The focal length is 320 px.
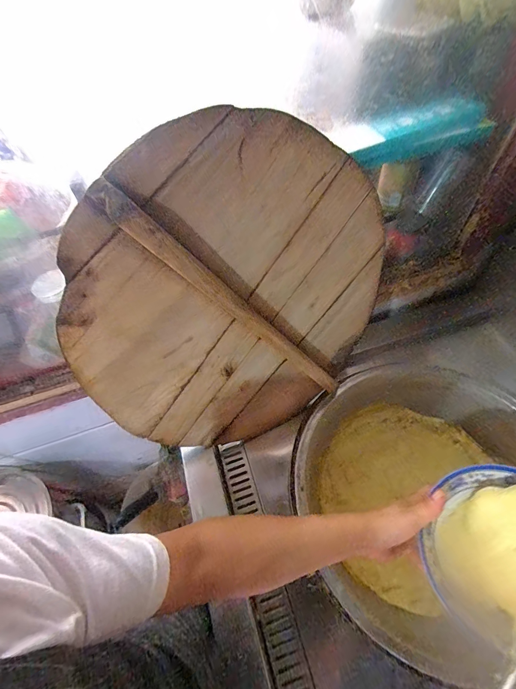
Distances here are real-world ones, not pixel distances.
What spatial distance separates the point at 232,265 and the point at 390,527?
0.409 m

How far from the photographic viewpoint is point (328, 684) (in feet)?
1.574

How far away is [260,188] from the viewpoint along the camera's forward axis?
438 millimetres

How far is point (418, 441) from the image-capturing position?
78.4 cm

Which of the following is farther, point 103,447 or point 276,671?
point 103,447

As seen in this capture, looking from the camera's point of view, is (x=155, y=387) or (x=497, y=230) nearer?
(x=155, y=387)

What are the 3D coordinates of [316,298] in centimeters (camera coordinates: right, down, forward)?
(10.5, -8.2, 57.1)

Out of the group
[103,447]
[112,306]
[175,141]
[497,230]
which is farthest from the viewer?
[103,447]

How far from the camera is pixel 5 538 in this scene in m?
0.213

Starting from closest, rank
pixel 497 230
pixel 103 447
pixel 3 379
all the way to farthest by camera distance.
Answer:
pixel 3 379 → pixel 497 230 → pixel 103 447

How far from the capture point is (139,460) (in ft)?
3.528

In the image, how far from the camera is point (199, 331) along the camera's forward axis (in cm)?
50.8

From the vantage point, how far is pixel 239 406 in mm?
633

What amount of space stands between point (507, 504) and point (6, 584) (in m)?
0.469

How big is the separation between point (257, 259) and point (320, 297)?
15.0 centimetres

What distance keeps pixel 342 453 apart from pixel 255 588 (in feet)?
1.539

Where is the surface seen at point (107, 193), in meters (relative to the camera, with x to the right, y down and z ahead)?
(-0.163, -0.164, 0.344)

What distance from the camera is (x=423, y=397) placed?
78.7 centimetres

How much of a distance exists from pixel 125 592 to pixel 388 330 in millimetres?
732

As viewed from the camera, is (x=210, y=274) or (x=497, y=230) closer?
(x=210, y=274)

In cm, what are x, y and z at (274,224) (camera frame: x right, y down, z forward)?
(2.5, -17.8, 47.1)

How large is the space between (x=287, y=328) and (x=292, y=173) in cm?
24.8

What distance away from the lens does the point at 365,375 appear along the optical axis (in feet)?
2.363
